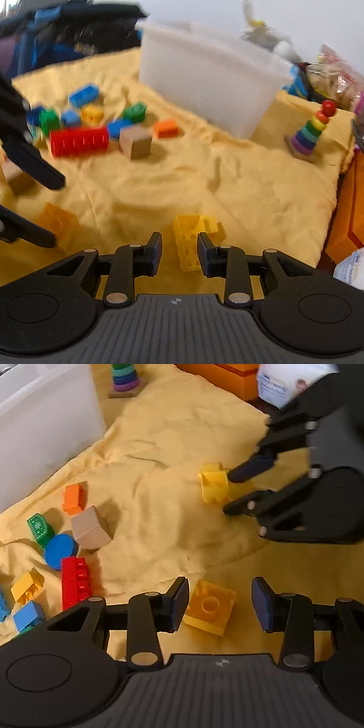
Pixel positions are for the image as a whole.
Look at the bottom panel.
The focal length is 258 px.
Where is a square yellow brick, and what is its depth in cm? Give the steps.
Position in the image: (209, 607)
Endpoints: (201, 630), (217, 584)
Apparent size = √((217 − 201)² + (630 − 584)²) = 49 px
Physical size ≈ 3.5 cm
Distance = focal length × physical size / apparent size = 258 × 3.5 / 49 = 18.4 cm
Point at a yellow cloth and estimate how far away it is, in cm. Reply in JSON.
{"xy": [168, 435], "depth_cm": 30.3}
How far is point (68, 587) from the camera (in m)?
0.177
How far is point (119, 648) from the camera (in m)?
0.170
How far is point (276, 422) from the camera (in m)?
0.185
